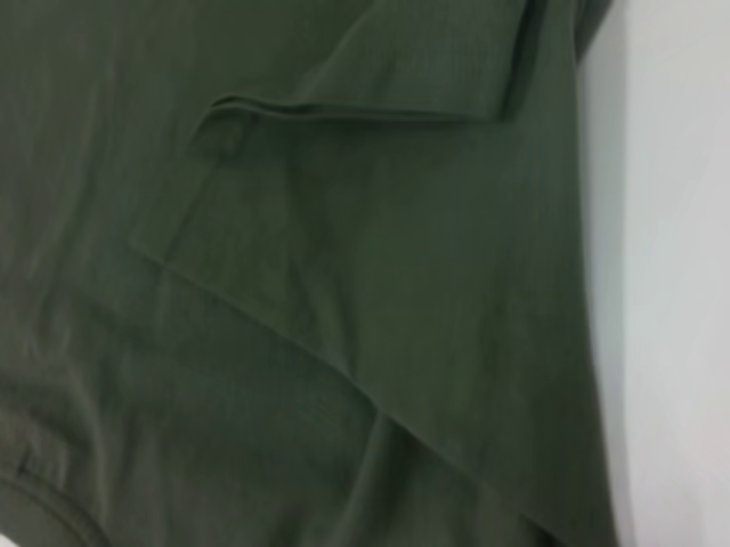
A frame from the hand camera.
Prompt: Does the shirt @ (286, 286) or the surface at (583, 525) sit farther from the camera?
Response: shirt @ (286, 286)

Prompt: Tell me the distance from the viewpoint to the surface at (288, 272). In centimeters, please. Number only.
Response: 26.0

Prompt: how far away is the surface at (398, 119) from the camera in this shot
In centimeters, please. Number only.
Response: 24.3

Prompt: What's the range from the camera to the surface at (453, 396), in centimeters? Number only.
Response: 22.2

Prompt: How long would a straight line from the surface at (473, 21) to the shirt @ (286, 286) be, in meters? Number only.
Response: 0.113

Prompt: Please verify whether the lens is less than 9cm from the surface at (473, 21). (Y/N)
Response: N

